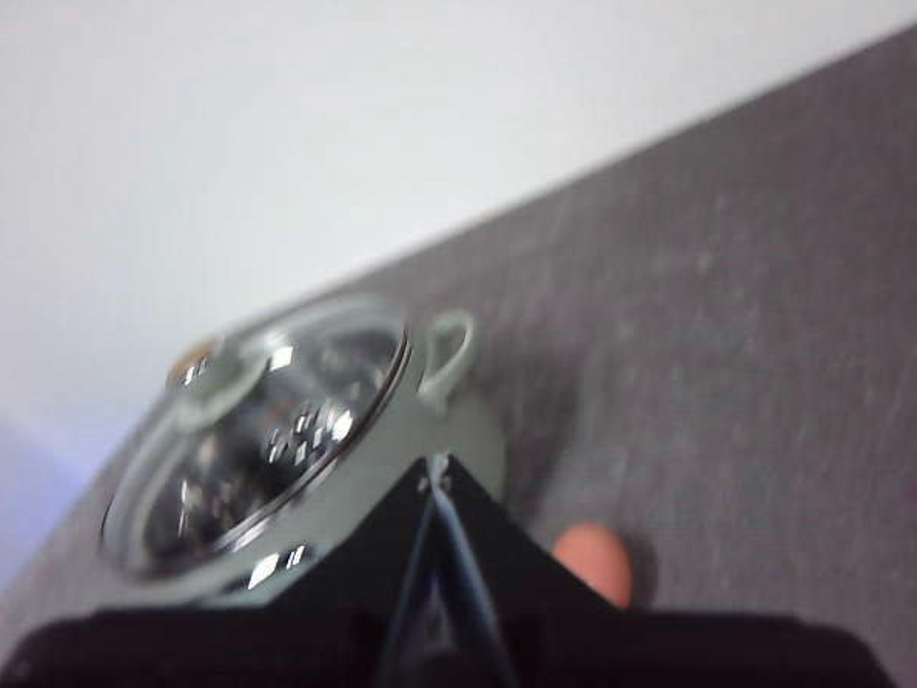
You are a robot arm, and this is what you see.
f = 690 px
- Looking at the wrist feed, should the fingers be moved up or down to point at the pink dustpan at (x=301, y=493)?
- no pink dustpan in this image
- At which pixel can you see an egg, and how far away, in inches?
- (x=598, y=563), 13.5 inches
